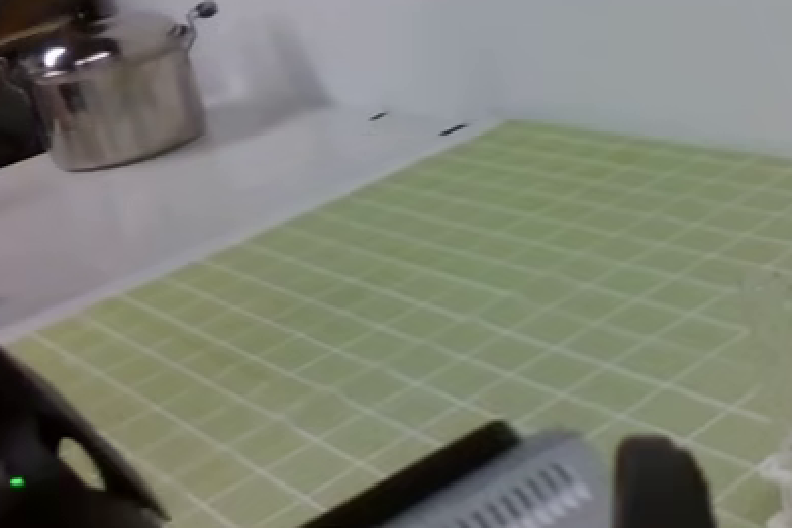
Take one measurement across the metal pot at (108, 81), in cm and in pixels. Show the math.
Actual span ≈ 18.7 cm
Edge pixels: (106, 18), (130, 160)
Span in pixels = sqrt((130 - 106)^2 + (160 - 18)^2) = 144 px
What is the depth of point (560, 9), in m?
1.17
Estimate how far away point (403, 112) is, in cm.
144.0
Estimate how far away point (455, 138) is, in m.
1.27
